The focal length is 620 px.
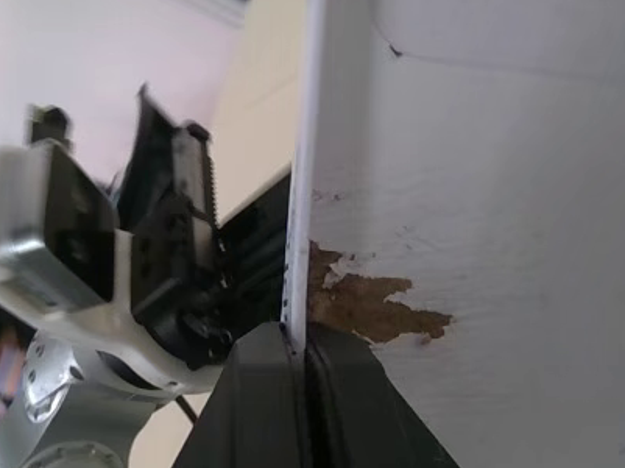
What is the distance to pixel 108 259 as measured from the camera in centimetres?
17.4

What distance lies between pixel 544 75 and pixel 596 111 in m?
0.014

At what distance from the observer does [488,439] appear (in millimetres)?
116

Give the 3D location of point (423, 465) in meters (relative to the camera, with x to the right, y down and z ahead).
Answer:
(0.012, 0.025, 0.065)

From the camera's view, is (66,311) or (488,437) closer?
(488,437)

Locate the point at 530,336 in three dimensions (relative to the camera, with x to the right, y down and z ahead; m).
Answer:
(0.042, 0.020, 0.123)

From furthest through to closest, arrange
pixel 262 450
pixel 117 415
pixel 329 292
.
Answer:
pixel 117 415
pixel 329 292
pixel 262 450

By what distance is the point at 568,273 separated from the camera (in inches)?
5.05

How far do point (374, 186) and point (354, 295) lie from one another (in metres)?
0.021

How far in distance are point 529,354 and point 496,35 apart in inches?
2.58

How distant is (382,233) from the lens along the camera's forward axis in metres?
0.119

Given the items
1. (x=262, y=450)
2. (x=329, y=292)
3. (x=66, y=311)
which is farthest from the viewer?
(x=66, y=311)

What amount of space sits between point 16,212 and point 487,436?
11.7cm

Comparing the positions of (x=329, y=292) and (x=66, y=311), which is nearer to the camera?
(x=329, y=292)

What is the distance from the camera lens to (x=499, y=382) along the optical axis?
0.119 meters

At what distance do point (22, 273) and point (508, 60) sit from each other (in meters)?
0.122

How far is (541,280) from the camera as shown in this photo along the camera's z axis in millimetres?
126

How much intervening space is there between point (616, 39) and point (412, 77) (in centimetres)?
5.3

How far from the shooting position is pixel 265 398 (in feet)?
0.232

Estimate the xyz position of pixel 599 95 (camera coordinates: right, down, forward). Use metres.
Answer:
(0.061, -0.029, 0.144)

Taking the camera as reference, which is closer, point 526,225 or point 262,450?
point 262,450

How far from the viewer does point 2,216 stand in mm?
145

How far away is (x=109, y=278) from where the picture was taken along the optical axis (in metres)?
0.172
